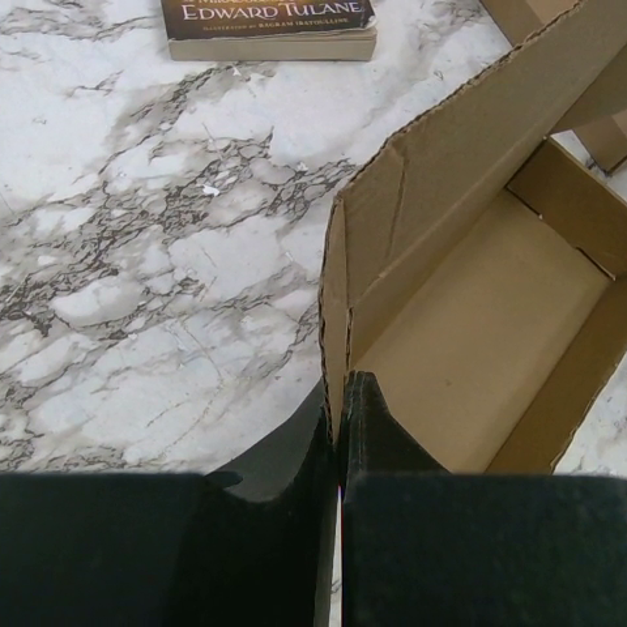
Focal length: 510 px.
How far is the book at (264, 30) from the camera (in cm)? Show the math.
True size ≈ 12.5 cm
Opposite edges: (167, 30), (375, 30)
Size in the image = 375 − 167 = 208 px
Distance = focal length × true size / size in the image = 510 × 12.5 / 208 = 30.6 cm
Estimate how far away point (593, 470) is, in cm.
29.0
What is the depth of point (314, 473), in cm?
7.8
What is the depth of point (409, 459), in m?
0.084
